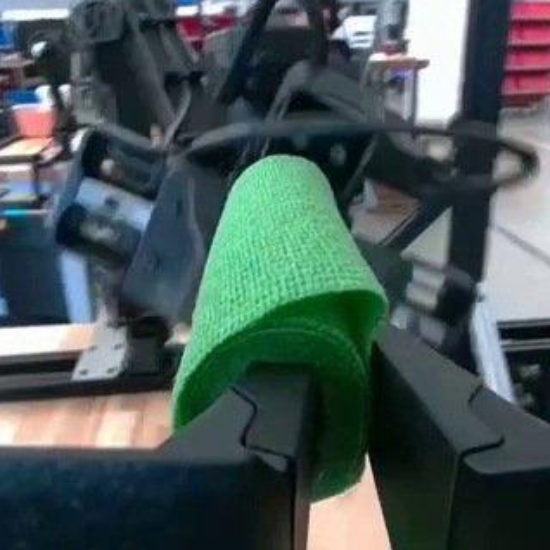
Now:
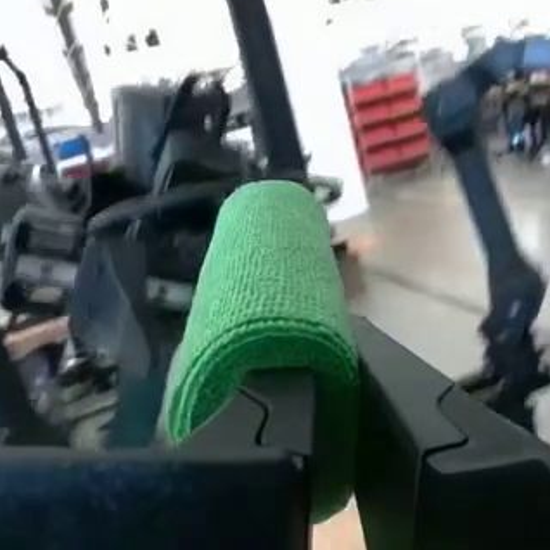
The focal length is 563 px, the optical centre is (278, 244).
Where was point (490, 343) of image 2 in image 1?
out of view
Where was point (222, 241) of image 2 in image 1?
moved
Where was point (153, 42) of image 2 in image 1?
out of view
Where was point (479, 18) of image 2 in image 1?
out of view
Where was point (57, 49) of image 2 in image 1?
out of view
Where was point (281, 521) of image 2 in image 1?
on the gripper
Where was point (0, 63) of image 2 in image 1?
out of view
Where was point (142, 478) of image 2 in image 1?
on the gripper
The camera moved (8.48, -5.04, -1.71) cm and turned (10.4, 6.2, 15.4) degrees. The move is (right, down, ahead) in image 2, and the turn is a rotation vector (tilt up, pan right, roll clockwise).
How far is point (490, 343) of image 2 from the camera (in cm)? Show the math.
In image 1: out of view, so can't triangulate
Depth by eye ~ 72.3 cm
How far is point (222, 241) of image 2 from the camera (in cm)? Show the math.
In image 1: it moved, so can't triangulate
Depth by eye ~ 12.2 cm
